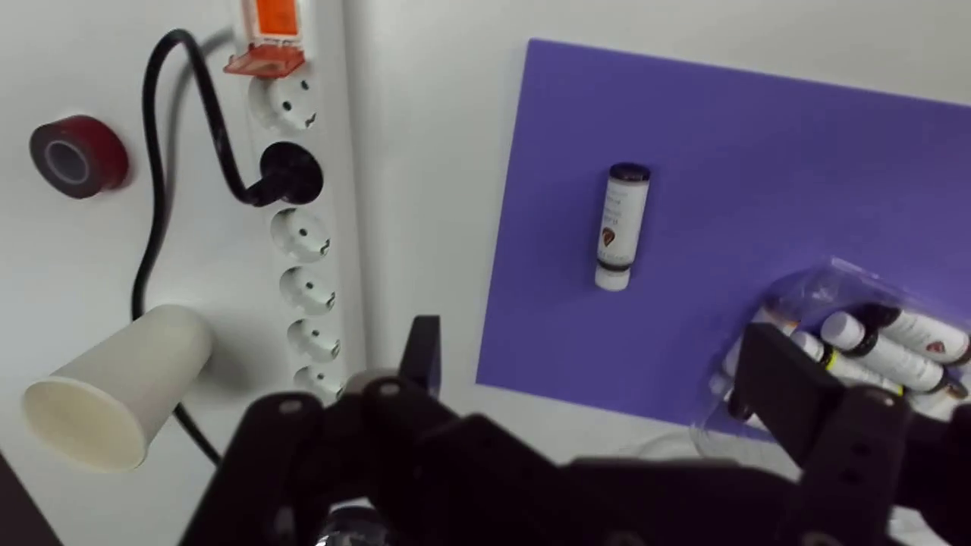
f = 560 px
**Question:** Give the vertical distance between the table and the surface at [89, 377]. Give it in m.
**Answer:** 0.100 m

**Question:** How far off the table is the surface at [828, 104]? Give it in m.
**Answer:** 0.000 m

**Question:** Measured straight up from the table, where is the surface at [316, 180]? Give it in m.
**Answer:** 0.041 m

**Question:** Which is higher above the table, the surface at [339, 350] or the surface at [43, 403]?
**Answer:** the surface at [43, 403]

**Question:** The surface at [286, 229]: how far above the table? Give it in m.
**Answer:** 0.027 m

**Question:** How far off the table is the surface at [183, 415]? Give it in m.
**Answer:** 0.000 m

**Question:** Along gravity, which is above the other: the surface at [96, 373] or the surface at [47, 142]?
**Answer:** the surface at [96, 373]

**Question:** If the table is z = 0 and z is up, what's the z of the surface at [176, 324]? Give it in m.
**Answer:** 0.018 m

